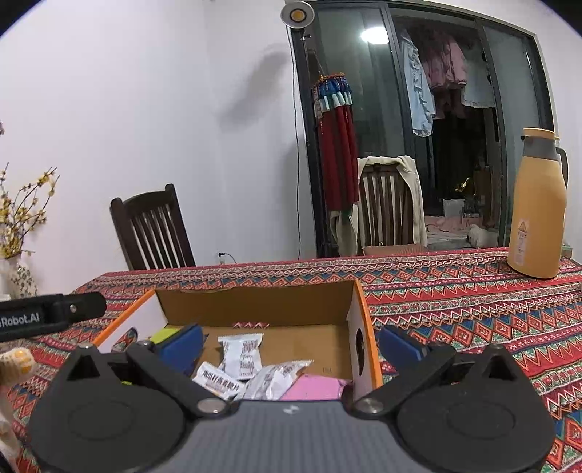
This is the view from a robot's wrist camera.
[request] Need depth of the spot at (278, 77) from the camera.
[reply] Roughly 157.6 cm from the viewpoint.
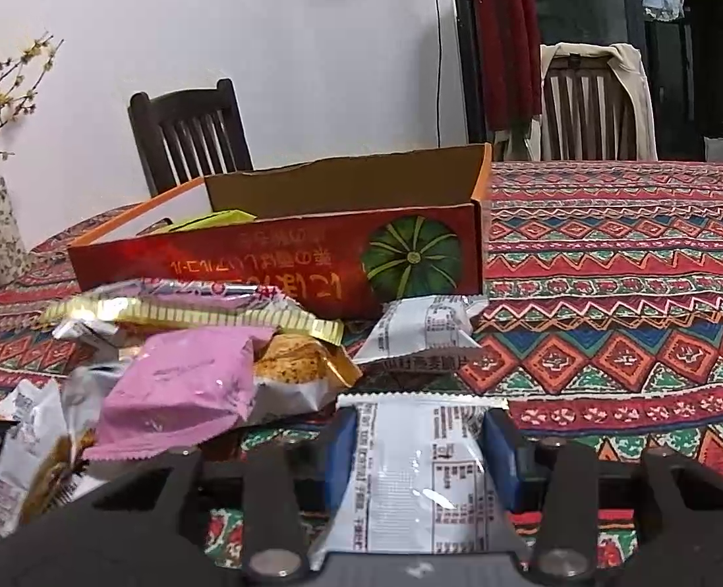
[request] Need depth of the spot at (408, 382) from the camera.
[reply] Roughly 24.1 cm from the viewpoint.
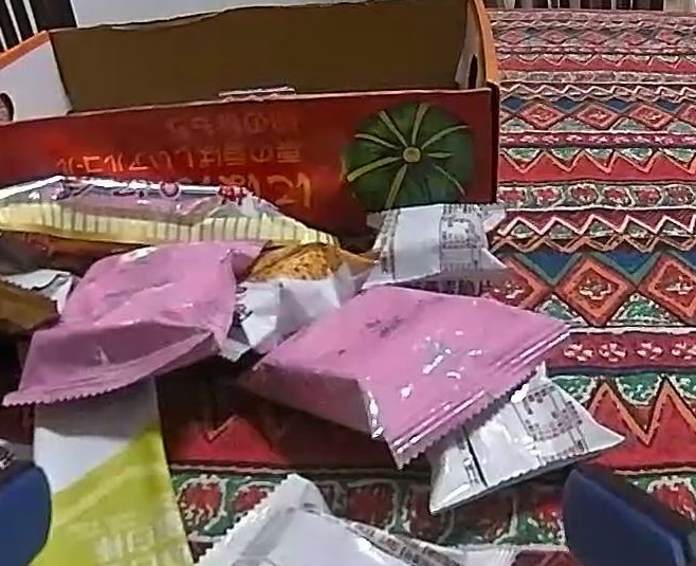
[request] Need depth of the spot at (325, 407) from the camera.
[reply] Roughly 24.0 cm from the viewpoint.
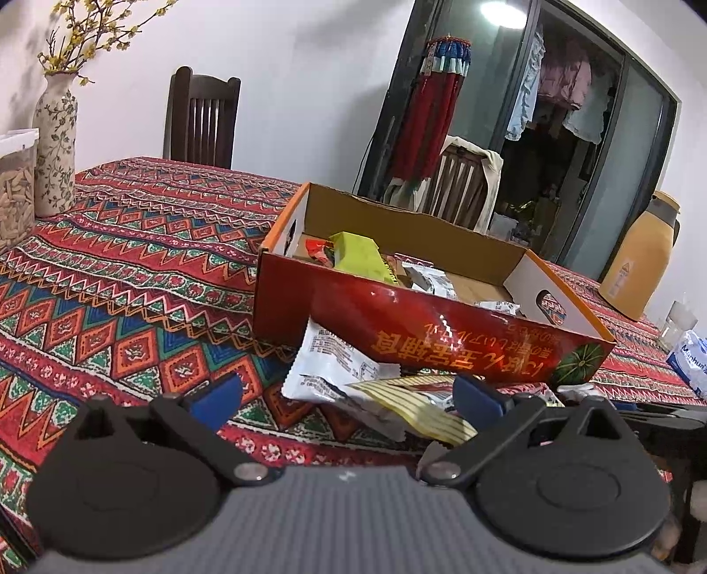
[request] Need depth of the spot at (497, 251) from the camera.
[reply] Roughly 43.2 cm from the viewpoint.
